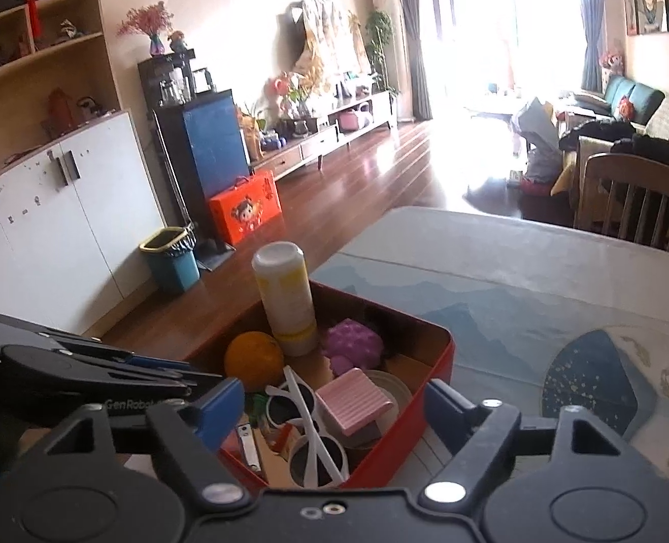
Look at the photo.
(1) what depth is pixel (64, 134) at
(Unit: meters) Answer in a sentence.
Solution: The estimated depth of pixel (64, 134) from the camera is 1.43 meters.
(2) How far is pixel (167, 450) to pixel (371, 58) in meters? Answer in a sentence.
Solution: The real-world distance between pixel (167, 450) and pixel (371, 58) is approximately 4.56 meters.
(3) Work out how much farther pixel (600, 56) lies from the camera than pixel (450, 234) does. (Unit: meters) Answer in a sentence.
Solution: Relative to the camera, pixel (600, 56) is deeper than pixel (450, 234) by 2.48 meters.
(4) Looking at this photo, is pixel (125, 342) farther from the camera than pixel (371, 58)? (yes/no)
Solution: No.
(5) Let me know whether pixel (297, 389) is farther from the camera than 0.4 meters. (yes/no)
Solution: No.
(6) From this vantage point, how far off is pixel (167, 450) in meters? Answer in a sentence.
Solution: The camera depth at pixel (167, 450) is 0.06 meters.
